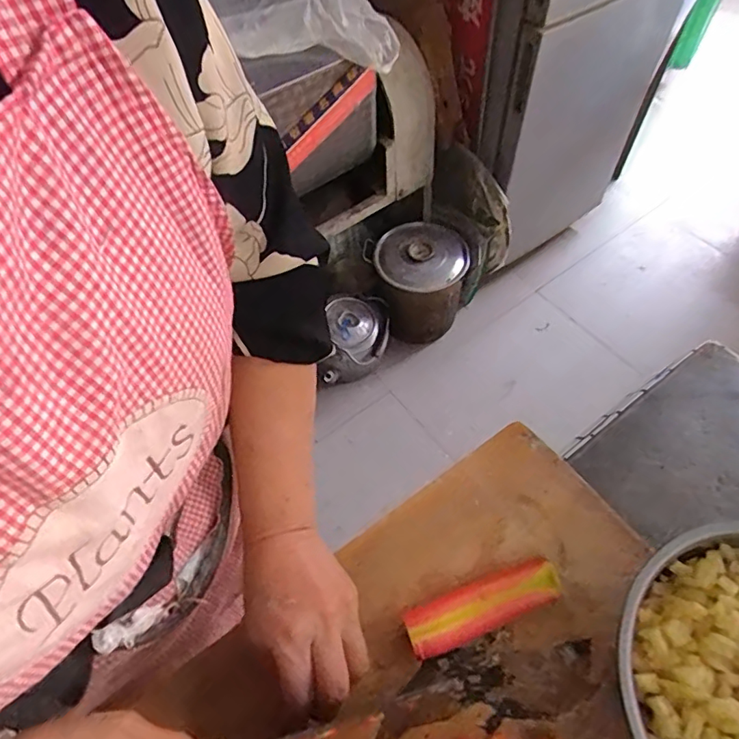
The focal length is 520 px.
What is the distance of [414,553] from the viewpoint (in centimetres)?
45.4

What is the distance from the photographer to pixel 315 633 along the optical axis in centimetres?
34.5

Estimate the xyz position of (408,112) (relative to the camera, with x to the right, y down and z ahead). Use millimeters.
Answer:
(95, -633, 1285)

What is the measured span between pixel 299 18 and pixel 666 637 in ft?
3.665

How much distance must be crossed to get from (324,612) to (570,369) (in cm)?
143.4

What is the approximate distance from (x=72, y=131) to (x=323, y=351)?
0.220m

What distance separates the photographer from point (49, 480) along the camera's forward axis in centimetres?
17.2

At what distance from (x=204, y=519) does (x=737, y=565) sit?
40.4 cm

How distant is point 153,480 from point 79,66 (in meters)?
0.162

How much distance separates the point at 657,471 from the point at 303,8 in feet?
3.306

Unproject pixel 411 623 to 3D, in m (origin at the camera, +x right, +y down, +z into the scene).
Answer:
(0.033, 0.199, 0.409)

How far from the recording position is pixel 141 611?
1.146 ft

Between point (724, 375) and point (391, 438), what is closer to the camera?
point (724, 375)

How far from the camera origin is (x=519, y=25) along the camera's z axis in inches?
42.90

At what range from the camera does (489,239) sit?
149.8 centimetres

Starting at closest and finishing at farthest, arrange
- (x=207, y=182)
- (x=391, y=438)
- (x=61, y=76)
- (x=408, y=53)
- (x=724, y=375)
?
(x=61, y=76) → (x=207, y=182) → (x=724, y=375) → (x=408, y=53) → (x=391, y=438)

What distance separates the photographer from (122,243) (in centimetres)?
19.4

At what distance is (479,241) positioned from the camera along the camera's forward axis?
1.518 meters

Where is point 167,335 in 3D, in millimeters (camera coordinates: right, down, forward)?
(-83, -14, 214)

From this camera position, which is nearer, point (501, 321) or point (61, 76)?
point (61, 76)

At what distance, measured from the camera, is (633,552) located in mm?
445

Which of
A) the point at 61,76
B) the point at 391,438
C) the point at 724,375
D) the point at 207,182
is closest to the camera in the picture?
the point at 61,76

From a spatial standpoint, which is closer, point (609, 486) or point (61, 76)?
point (61, 76)
